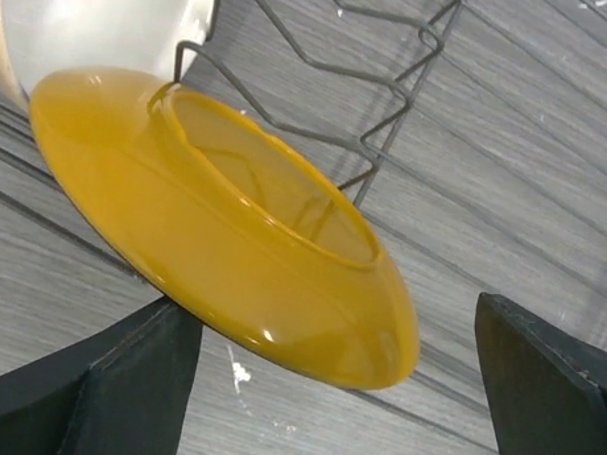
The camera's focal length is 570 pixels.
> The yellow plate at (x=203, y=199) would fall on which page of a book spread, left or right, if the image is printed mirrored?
Right
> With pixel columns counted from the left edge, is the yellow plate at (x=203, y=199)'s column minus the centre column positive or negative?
Negative
